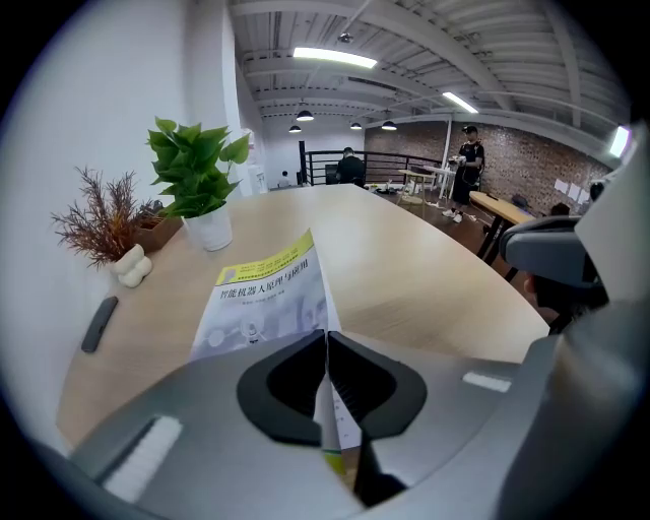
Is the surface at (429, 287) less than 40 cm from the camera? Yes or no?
yes
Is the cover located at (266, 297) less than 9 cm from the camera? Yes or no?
no
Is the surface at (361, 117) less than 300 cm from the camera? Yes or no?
no
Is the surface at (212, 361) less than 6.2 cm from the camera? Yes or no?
no
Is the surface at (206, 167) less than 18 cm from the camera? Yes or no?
no
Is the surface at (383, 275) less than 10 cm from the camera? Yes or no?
no
